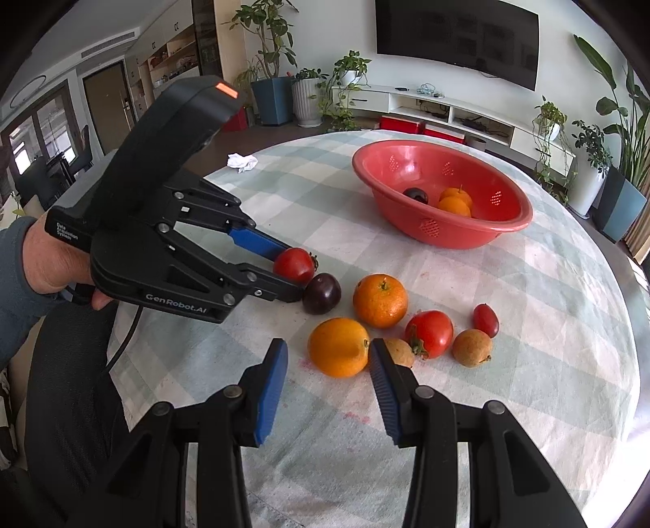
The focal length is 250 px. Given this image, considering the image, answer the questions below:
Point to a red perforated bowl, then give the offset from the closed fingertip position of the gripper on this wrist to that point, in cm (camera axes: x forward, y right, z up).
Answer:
[467,239], offset (5.6, 11.9, 7.2)

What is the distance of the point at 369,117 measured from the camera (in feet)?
6.25

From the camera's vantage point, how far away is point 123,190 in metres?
0.07

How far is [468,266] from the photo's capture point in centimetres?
20.4

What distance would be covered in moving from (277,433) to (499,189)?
32.5 cm

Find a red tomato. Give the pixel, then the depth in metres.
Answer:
(294, 265), 0.184 metres

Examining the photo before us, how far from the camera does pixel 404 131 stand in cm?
176.7

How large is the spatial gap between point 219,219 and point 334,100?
215.5 centimetres

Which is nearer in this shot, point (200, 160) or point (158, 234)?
point (158, 234)

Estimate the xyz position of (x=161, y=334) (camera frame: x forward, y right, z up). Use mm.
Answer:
(168, -133, -43)

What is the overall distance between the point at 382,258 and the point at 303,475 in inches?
7.06

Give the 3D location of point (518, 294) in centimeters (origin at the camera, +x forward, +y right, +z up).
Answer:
(17.9, 17.7, -1.2)

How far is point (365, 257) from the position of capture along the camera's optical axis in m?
0.22

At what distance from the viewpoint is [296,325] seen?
17.7 centimetres

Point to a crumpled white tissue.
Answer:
[242, 161]

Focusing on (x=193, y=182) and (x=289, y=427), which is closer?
(x=289, y=427)

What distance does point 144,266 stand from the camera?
0.319 feet

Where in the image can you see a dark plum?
(416, 196)

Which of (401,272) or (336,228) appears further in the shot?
(336,228)

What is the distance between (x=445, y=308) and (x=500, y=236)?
139mm

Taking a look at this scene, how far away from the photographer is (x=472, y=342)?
0.448ft
